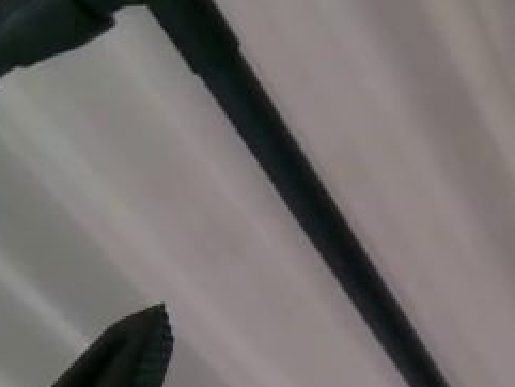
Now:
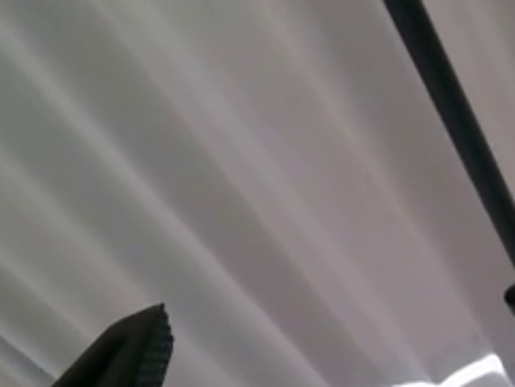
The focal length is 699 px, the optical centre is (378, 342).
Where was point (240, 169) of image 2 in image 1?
[170, 303]
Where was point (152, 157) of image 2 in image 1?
[75, 296]
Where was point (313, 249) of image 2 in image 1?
[252, 378]
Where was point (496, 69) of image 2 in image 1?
[432, 195]
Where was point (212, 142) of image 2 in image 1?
[139, 277]
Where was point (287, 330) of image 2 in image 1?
out of view
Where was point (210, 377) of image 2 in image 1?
out of view
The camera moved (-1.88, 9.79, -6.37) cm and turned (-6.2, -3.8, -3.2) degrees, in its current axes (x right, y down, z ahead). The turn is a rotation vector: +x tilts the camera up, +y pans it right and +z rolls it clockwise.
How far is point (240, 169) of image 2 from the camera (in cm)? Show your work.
Same point in image 1: (170, 303)
Lens distortion: small
Corrected for the turn = (170, 303) rotated by (6.2, 3.8, 3.2) degrees = (222, 217)
Disparity in y = 217 - 169 = 48 px
Pixels from centre = 217 - 342 = -125 px
Depth = (focal length × move down - pixels from centre × move ahead) / disparity = (699 × 9.79 - (-125) × (-6.37)) / 48 = (6843.21 - 796.25) / 48 = 6046.96 / 48 = 126.0 cm
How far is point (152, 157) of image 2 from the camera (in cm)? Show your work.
Same point in image 1: (75, 296)
Lens distortion: small
Corrected for the turn = (75, 296) rotated by (6.2, 3.8, 3.2) degrees = (130, 206)
Disparity in y = 206 - 157 = 49 px
Pixels from centre = 206 - 342 = -136 px
Depth = (focal length × move down - pixels from centre × move ahead) / disparity = (699 × 9.79 - (-136) × (-6.37)) / 49 = (6843.21 - 866.32) / 49 = 5976.89 / 49 = 122.0 cm
